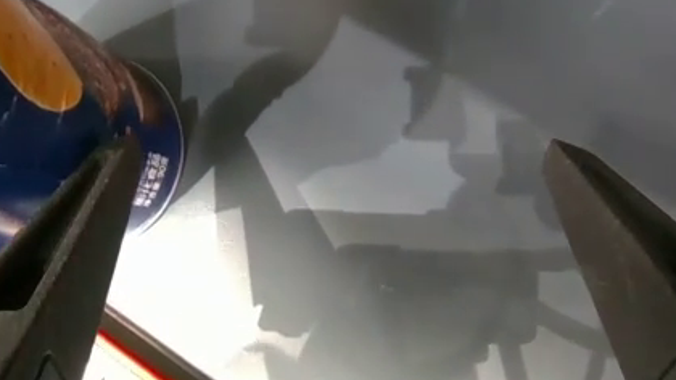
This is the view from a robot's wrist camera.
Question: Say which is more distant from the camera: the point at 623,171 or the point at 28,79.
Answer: the point at 623,171

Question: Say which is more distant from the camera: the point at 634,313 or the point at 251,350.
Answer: the point at 251,350

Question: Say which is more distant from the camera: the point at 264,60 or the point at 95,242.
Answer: the point at 264,60

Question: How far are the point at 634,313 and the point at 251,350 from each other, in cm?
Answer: 11.2 cm

